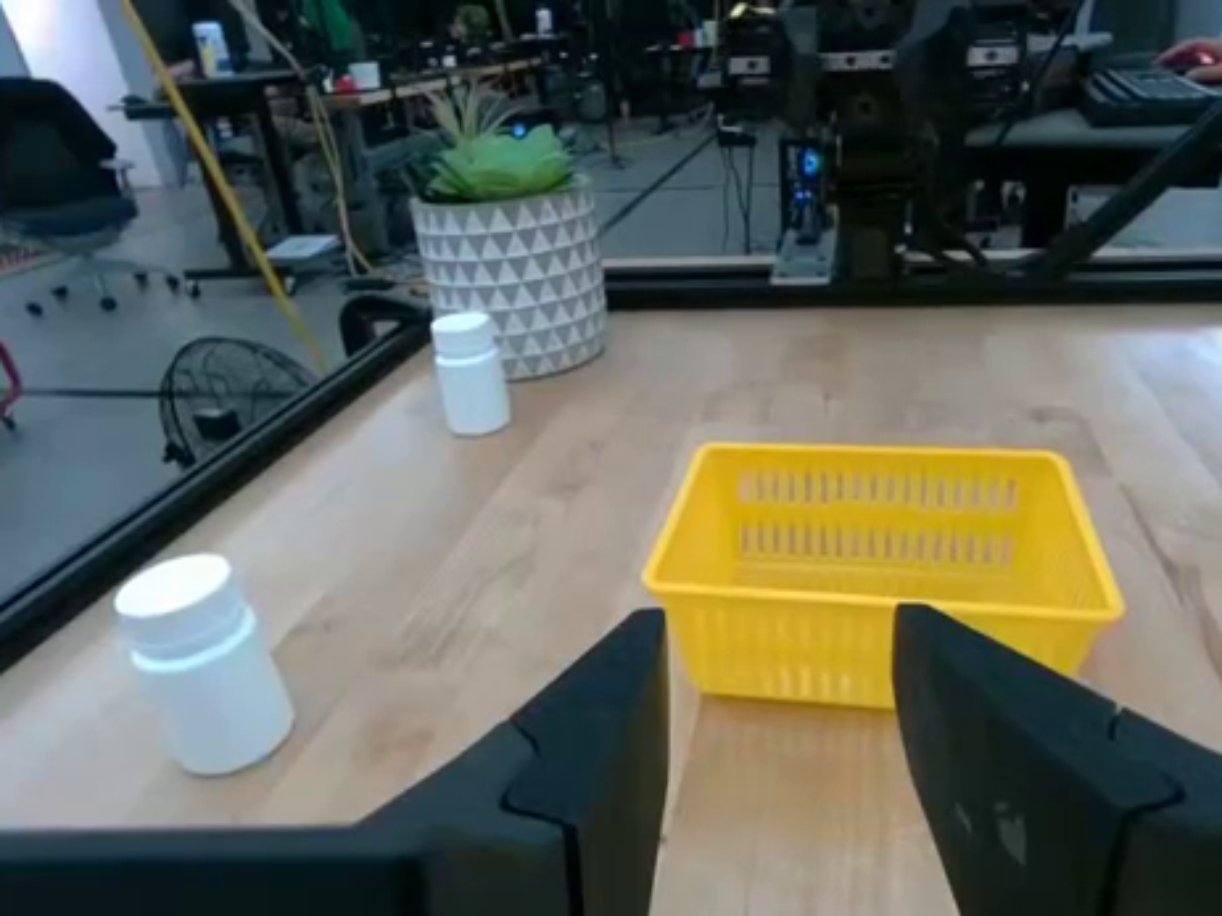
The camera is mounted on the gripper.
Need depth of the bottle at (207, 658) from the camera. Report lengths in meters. 0.285 meters
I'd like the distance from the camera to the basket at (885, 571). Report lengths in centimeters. 37.1 centimeters
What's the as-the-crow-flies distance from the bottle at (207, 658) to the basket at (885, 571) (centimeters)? 26.2 centimeters
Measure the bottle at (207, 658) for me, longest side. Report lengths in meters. 0.078 meters
